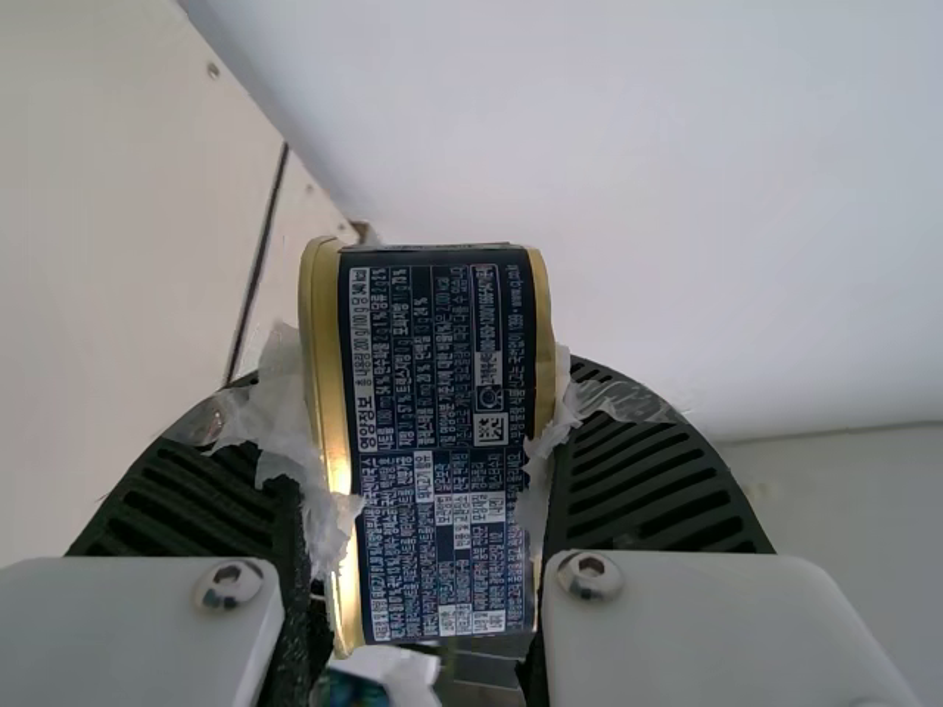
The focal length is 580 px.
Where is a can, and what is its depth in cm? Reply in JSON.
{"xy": [428, 342], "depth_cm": 10.4}
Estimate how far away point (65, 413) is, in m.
0.45
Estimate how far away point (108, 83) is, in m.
0.44
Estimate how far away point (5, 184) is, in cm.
37.6
